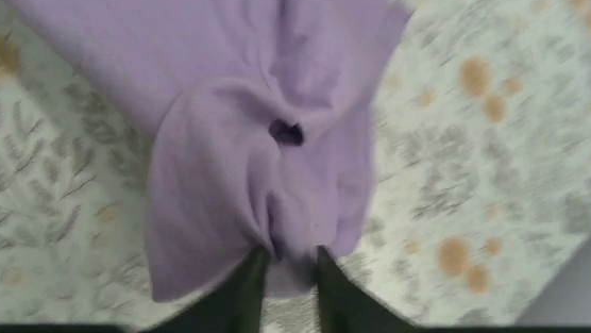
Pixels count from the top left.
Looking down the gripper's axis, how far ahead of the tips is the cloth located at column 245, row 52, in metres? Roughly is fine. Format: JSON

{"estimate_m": 0.17}

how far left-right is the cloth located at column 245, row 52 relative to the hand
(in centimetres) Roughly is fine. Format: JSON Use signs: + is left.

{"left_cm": 3}

